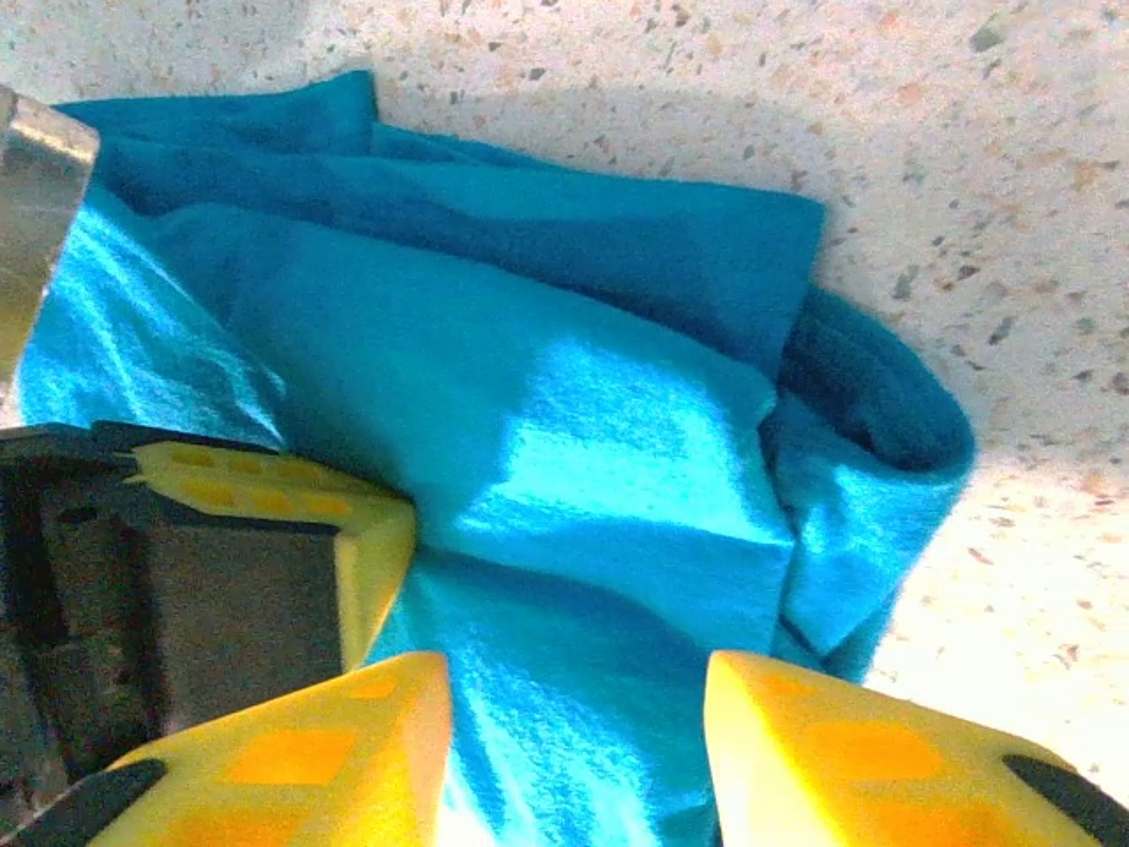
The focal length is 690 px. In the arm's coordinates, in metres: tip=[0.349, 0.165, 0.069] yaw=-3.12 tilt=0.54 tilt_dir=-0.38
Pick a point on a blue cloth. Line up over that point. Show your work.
Blue cloth: pixel (664, 454)
Where the gripper would land: (682, 570)
Error right in the image ≈ -0.002 m
Error up in the image ≈ 0.023 m
Image right, in the arm's axes = (cos(yaw), sin(yaw)) = (cos(-3.12), sin(-3.12)) = (-1.000, -0.022)
Image up, in the arm's axes = (-sin(yaw), cos(yaw)) = (0.022, -1.000)
Move = error right * image right + error up * image up = -0.002 * (-1.000, -0.022) + 0.023 * (0.022, -1.000) = (0.003, -0.023) m
New position = tip + move = (0.349, 0.165) + (0.003, -0.023) = (0.352, 0.142) m
Length of the move = sqrt(0.003^2 + (-0.023)^2) = 0.023 m
Lined up already (within 0.02 m)? 0.023 >= 0.02, so no
